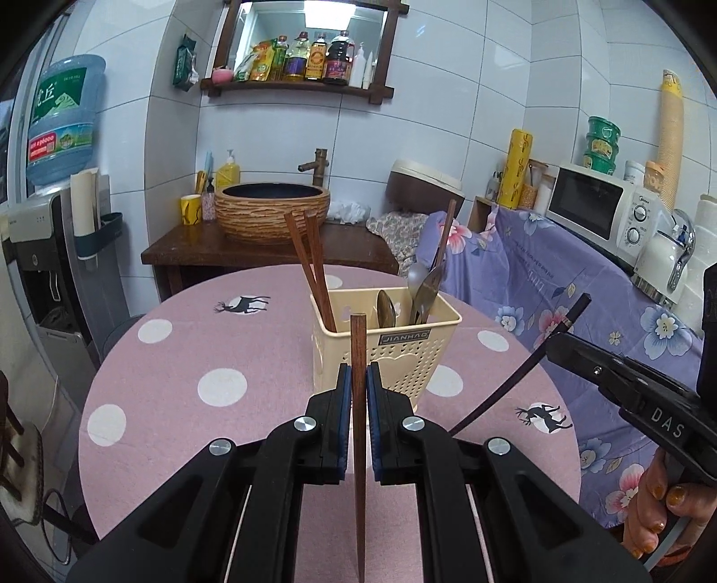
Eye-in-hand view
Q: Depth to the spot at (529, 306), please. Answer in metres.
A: 0.810
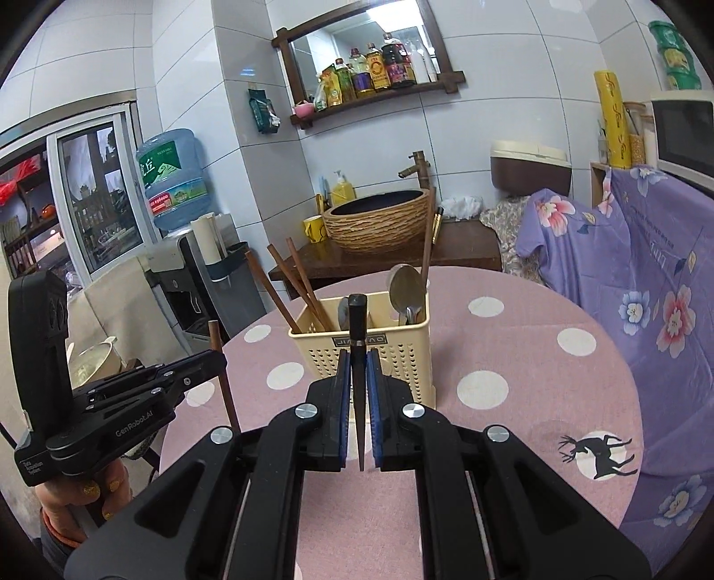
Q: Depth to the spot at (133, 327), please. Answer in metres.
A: 0.862
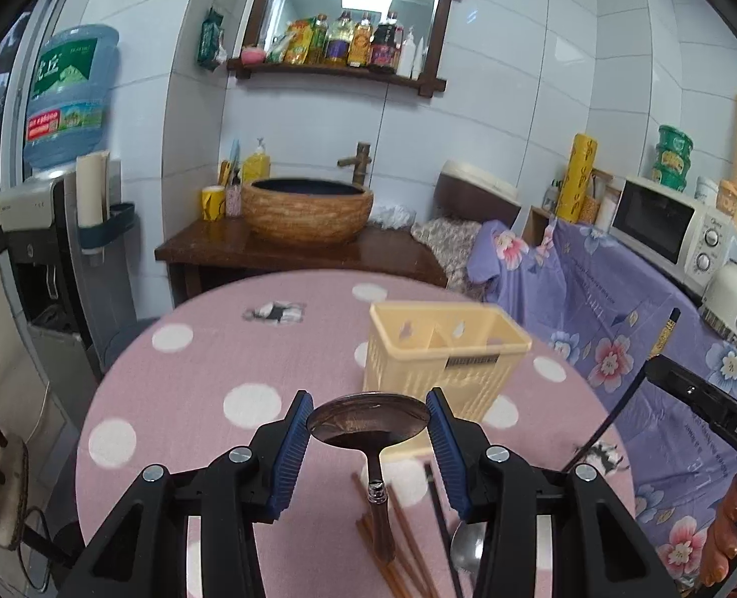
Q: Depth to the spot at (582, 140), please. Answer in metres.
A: 0.826
